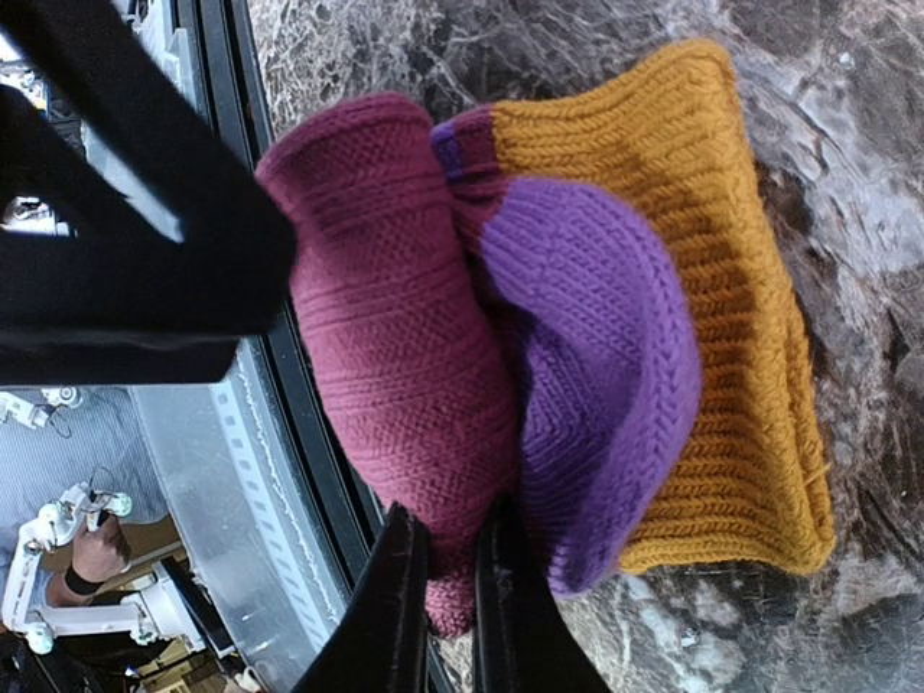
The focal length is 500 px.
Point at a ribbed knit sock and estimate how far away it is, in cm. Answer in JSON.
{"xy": [415, 386], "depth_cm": 7.0}
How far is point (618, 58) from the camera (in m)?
0.06
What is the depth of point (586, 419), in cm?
6.6
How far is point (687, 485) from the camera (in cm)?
6.1
